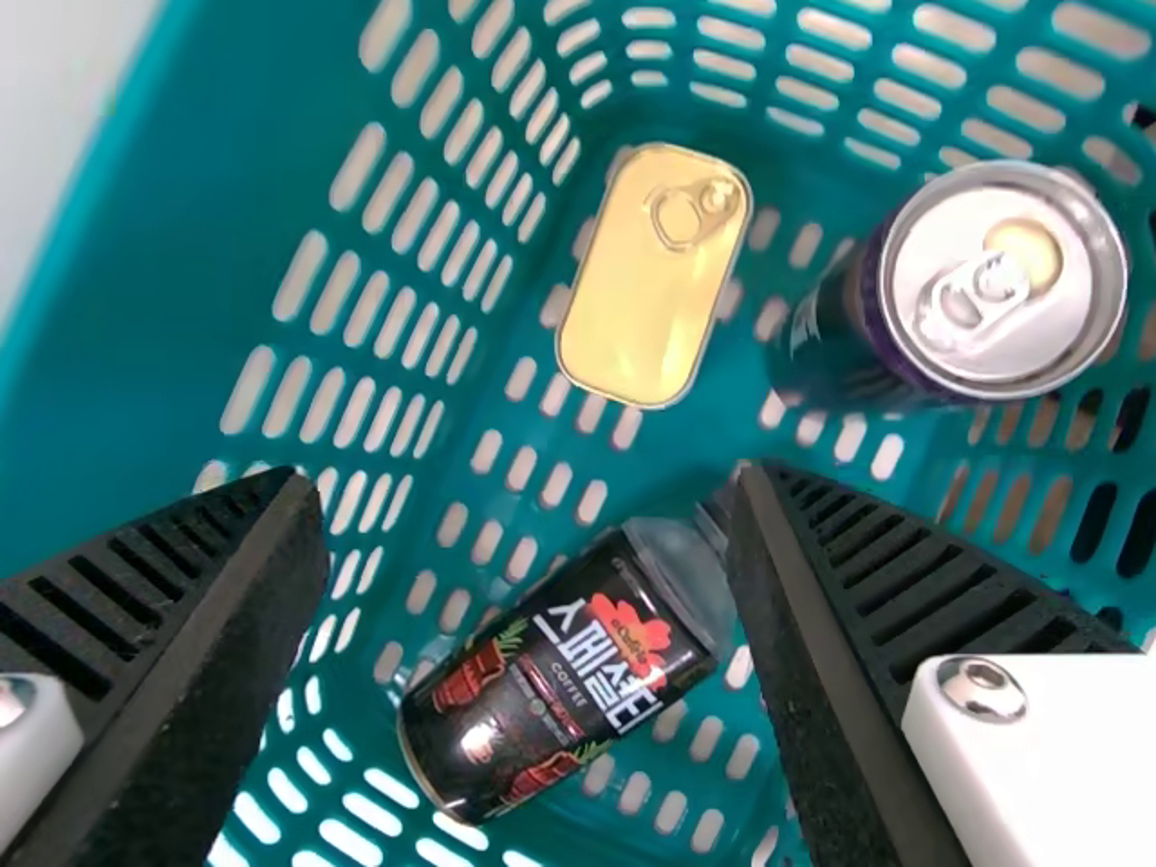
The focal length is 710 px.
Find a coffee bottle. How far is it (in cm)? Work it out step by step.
Location: (560, 676)
Opposite edges: (527, 598), (629, 732)
Span in the image = sqrt((629 - 527)**2 + (732 - 598)**2) = 168 px
Physical span ~ 6.0 cm
Depth = focal length * physical span / span in the image = 710 * 6.0 / 168 = 25.4 cm
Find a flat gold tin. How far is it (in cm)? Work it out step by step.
Location: (654, 277)
Opposite edges: (611, 400), (695, 150)
Span in the image = sqrt((695 - 611)**2 + (400 - 150)**2) = 264 px
Physical span ~ 10.1 cm
Depth = focal length * physical span / span in the image = 710 * 10.1 / 264 = 27.2 cm
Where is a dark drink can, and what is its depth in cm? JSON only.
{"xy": [1001, 280], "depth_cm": 16.3}
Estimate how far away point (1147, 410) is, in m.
0.20
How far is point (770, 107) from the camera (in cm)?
28.7
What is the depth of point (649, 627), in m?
0.25
